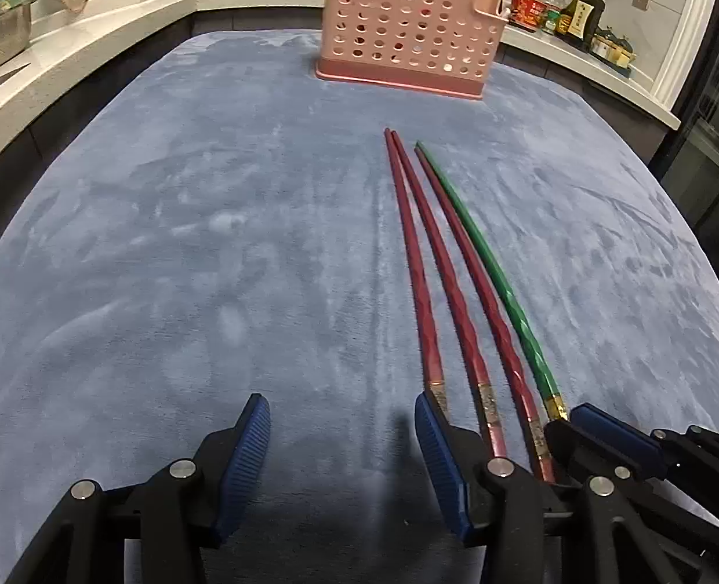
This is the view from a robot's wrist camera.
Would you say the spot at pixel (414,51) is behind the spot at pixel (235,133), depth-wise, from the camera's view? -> Yes
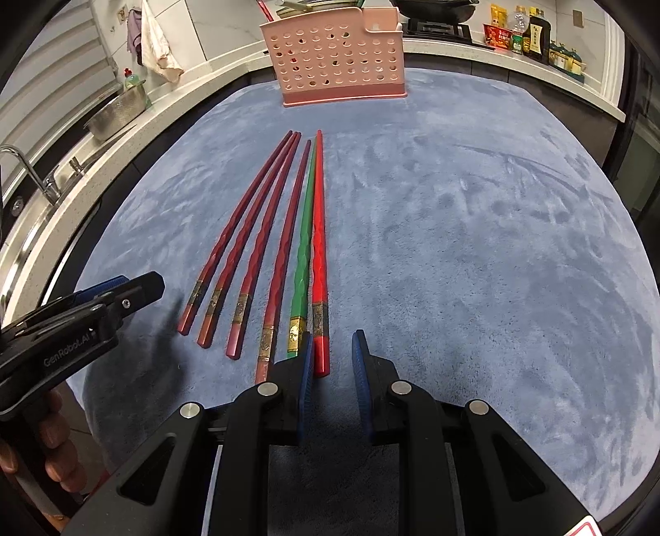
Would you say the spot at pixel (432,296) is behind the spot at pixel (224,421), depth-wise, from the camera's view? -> Yes
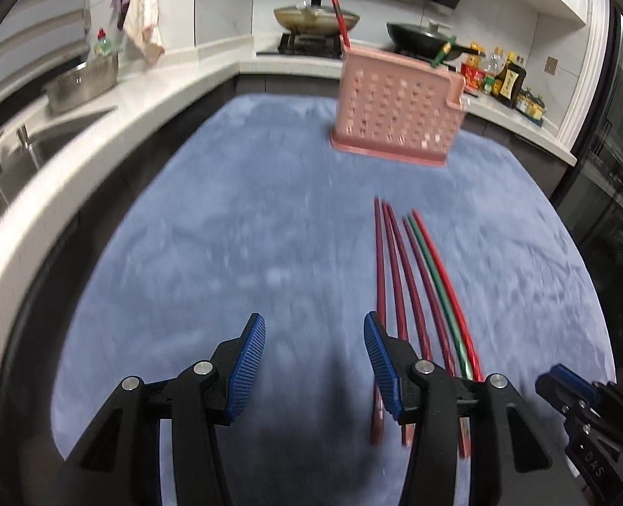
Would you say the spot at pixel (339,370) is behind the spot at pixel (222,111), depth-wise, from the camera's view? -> No
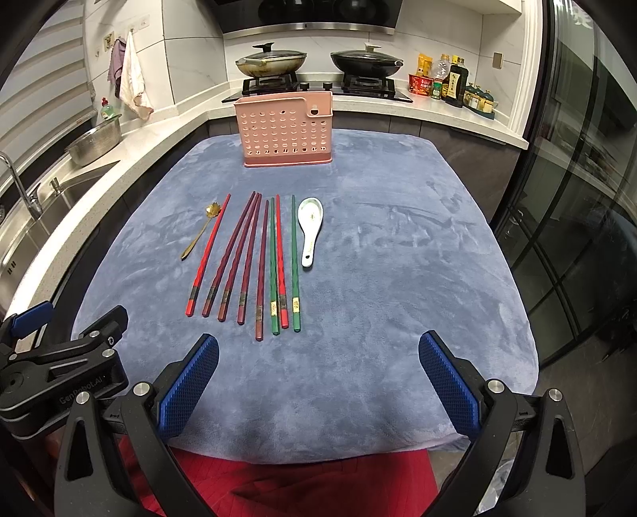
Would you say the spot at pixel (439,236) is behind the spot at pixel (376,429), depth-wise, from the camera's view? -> Yes
